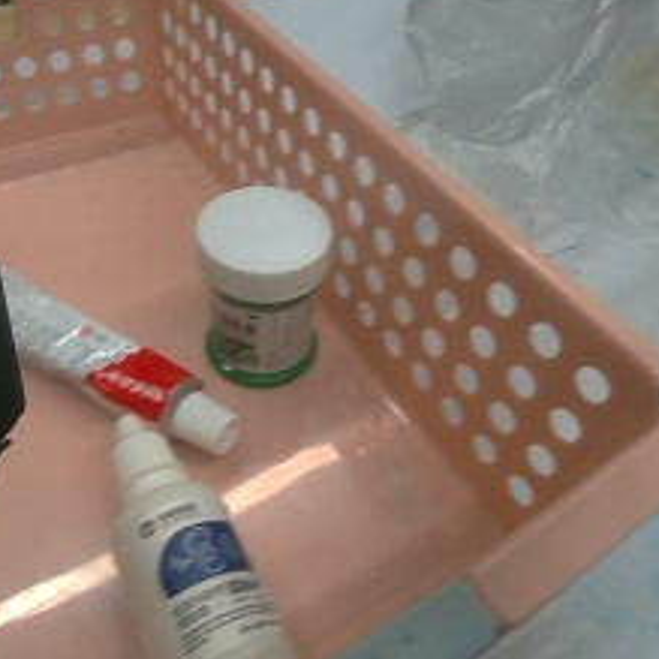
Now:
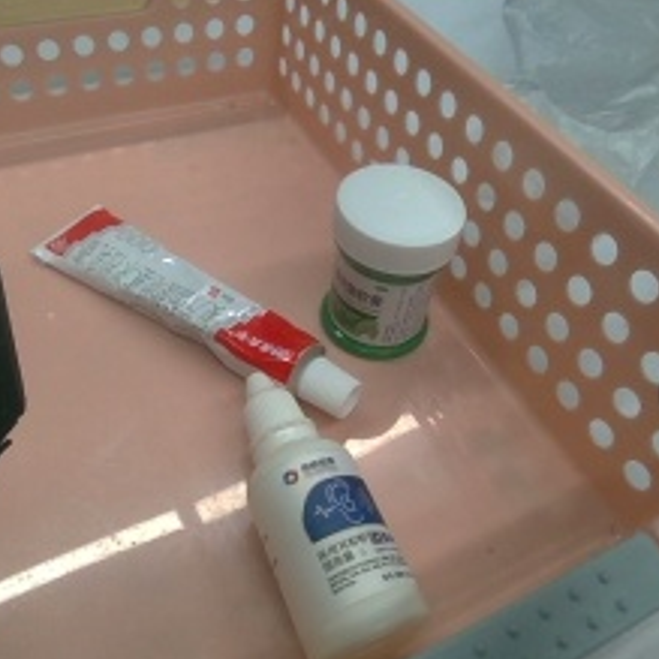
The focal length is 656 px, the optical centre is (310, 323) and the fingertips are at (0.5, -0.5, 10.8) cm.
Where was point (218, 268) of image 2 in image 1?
[96, 305]
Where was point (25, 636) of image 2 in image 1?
out of view
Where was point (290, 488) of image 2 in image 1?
[146, 541]
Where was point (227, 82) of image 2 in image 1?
[114, 108]
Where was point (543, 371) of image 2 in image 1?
[427, 388]
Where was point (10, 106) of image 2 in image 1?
out of view
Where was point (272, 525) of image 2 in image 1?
[131, 580]
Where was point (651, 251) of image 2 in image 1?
[503, 263]
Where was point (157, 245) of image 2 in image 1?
[31, 286]
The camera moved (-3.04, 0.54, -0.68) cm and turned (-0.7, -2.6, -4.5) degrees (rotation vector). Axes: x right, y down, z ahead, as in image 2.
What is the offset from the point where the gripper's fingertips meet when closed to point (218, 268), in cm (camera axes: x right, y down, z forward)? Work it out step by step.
In image 1: (96, 305)
Lens distortion: small
Corrected for the turn = (96, 305) rotated by (0.7, 2.6, 4.5) degrees = (131, 282)
Disparity in x = 131 - 218 = -87 px
Pixels from centre = 131 - 310 = -179 px
Depth = (focal length * move right - pixels from centre * move ahead) / disparity = (656 * (-3.04) - (-179) * (-0.68)) / (-87) = (-1994.24 - 121.72) / (-87) = -2115.96 / (-87) = 24.3 cm
Right of the camera = (x - centre x) * depth / focal length = (218 - 310) * 24.3 / 656 = -3.4 cm
Down from the camera = (y - centre y) * depth / focal length = (268 - 323) * 24.3 / 656 = -2.0 cm
From the fingertips = (right, down, depth) - fingertips = (-3.4, -2.0, 24.3) - (0.5, -0.5, 10.8) = (-3.9, -1.5, 13.5) cm
If I closed now, would that point be between the fingertips? no
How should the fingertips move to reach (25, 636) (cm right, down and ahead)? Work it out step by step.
In image 1: out of view, so can't triangulate
Depth by eye ≈ 16.3 cm
Right of the camera ≈ -7.2 cm
Down from the camera ≈ 7.9 cm
From the fingertips = (right, down, depth) - fingertips = (-7.2, 7.9, 16.3) - (0.5, -0.5, 10.8) = (-7.7, 8.4, 5.5) cm
If I closed now, would that point be between the fingertips? no
